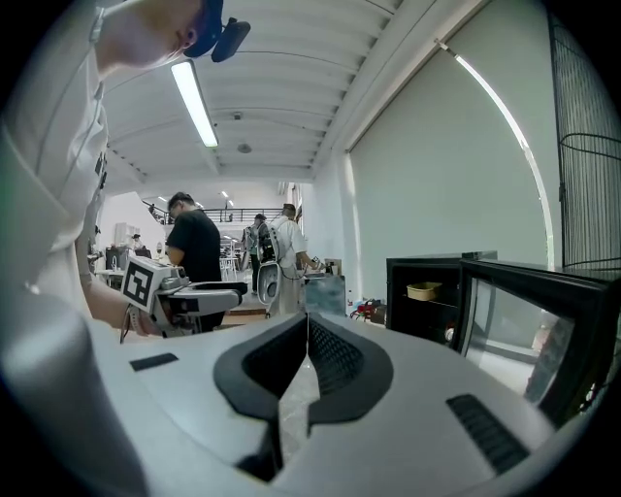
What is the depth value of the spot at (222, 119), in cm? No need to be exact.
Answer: About 155 cm from the camera.
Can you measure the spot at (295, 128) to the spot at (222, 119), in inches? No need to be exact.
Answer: That's roughly 44 in.
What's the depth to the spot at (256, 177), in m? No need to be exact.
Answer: I'd estimate 2.89 m.
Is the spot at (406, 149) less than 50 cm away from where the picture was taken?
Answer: no
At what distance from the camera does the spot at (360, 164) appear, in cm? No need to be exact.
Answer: That's 184 cm.
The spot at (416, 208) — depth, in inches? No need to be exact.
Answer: Around 43 in.
